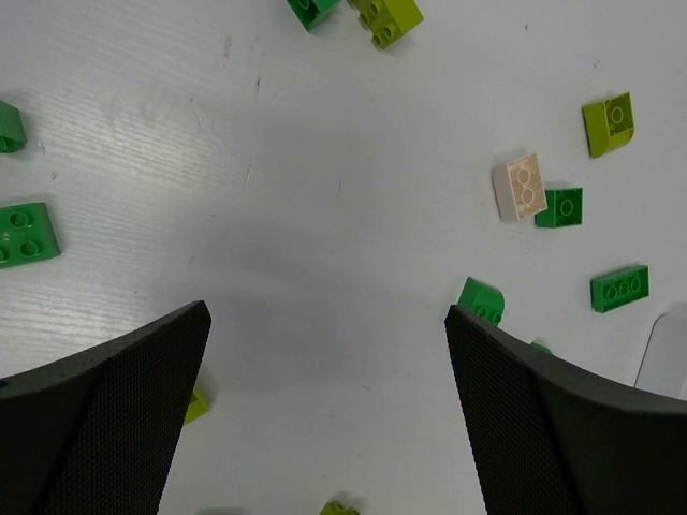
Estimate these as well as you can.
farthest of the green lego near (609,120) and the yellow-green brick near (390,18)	The green lego.
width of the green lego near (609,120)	40 mm.
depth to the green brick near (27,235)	225 mm.
